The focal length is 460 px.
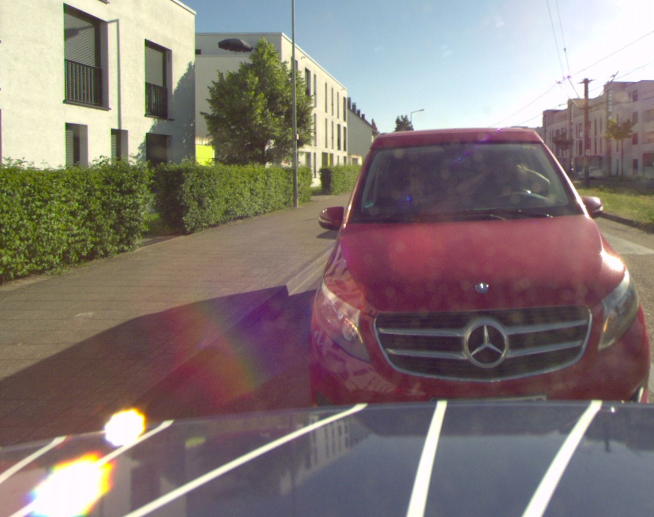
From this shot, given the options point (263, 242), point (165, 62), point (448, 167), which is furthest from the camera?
point (165, 62)

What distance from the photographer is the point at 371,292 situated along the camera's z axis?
2494mm

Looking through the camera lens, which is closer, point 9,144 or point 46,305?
point 46,305

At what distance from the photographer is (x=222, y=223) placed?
12.5 metres

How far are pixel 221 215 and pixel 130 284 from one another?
513 cm

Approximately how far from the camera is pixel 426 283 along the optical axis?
2.43 m

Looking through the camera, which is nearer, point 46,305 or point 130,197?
point 46,305

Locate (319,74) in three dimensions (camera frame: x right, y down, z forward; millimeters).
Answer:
(-413, -13538, 33333)

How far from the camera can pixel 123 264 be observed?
337 inches

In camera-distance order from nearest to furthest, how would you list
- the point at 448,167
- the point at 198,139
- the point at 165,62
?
1. the point at 448,167
2. the point at 165,62
3. the point at 198,139

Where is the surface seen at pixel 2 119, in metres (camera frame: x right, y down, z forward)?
(-6.32, -2.95, 10.89)

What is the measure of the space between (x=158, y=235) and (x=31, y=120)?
365cm

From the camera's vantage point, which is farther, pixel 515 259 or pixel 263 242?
pixel 263 242

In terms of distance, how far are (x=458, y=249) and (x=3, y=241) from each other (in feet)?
19.8

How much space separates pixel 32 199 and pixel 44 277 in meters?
1.14

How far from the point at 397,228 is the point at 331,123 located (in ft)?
114

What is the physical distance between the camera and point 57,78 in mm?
11957

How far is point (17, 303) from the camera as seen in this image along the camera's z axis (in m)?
6.56

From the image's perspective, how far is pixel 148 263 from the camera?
863 centimetres

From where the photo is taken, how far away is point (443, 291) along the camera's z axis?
234 centimetres

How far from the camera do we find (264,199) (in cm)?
1469

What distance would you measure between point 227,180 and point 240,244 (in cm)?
273

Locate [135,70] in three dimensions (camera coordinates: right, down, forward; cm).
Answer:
(-535, -557, 1442)
